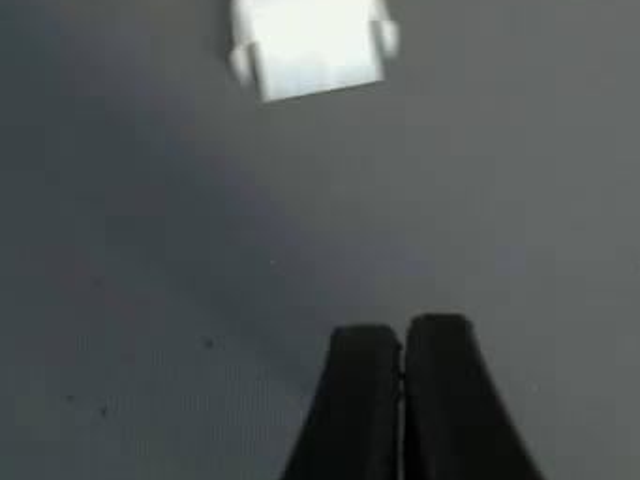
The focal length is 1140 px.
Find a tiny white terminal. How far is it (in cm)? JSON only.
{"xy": [310, 27], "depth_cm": 21.2}
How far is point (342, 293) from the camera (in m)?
0.236
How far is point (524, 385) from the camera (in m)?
0.246
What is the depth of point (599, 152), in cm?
23.7
